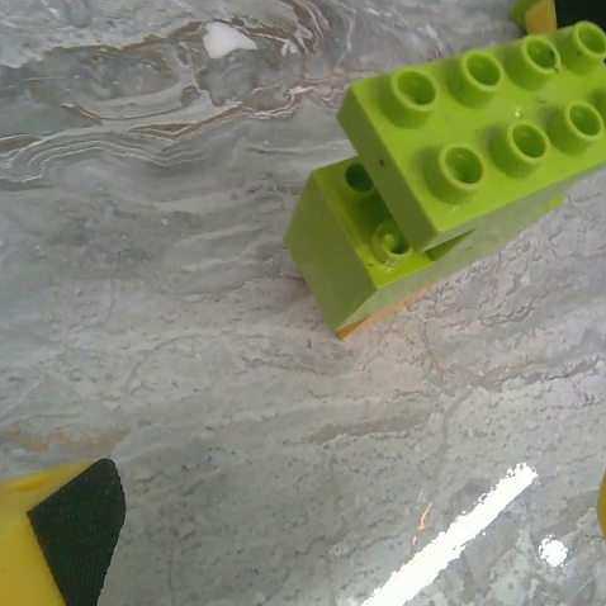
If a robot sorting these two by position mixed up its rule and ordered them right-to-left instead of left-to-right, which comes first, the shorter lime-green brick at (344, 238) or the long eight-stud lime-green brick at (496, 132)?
The long eight-stud lime-green brick.
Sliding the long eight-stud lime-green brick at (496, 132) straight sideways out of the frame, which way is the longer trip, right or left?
Left.
